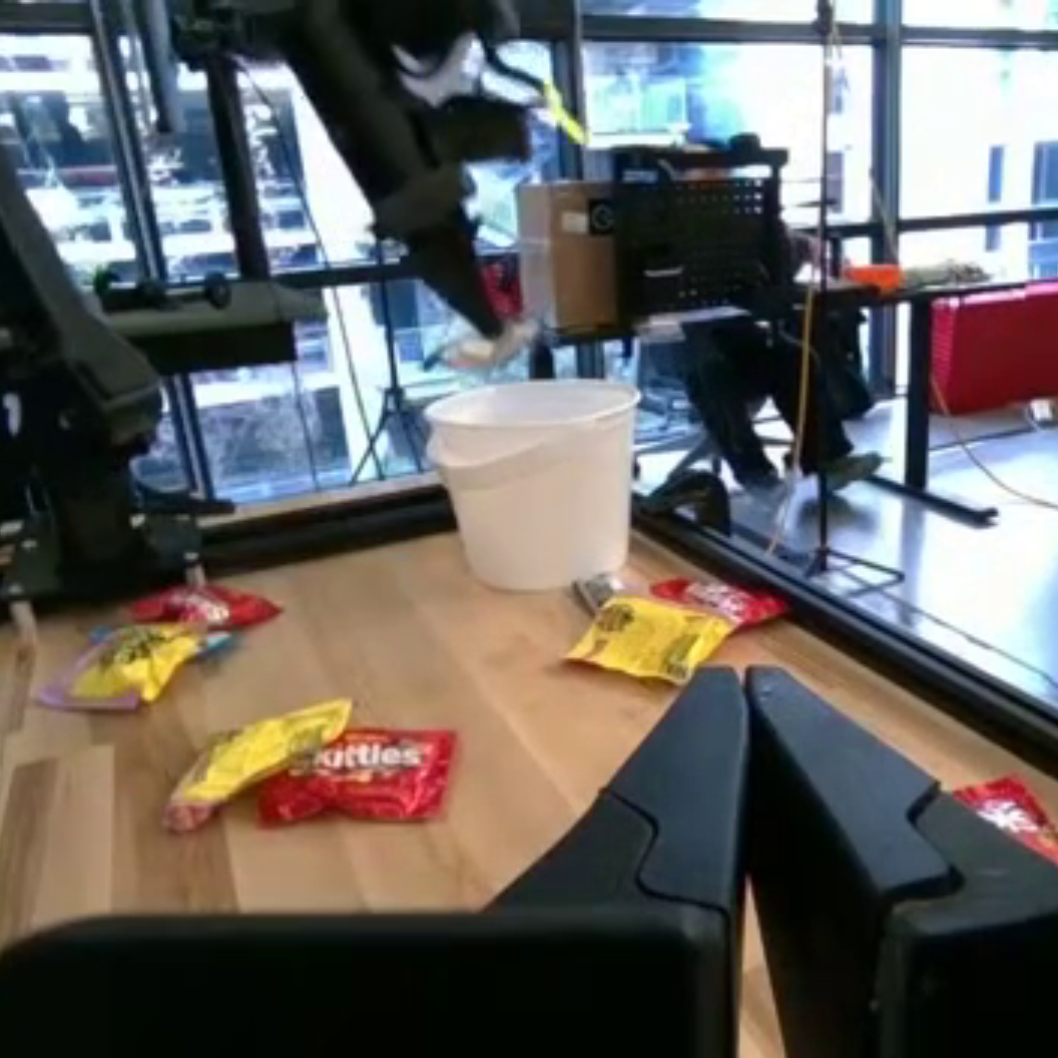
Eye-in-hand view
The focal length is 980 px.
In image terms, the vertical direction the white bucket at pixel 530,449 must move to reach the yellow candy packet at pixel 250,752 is down.
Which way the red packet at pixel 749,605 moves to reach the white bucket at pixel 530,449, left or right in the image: left.
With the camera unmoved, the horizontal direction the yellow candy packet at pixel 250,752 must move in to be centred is right.
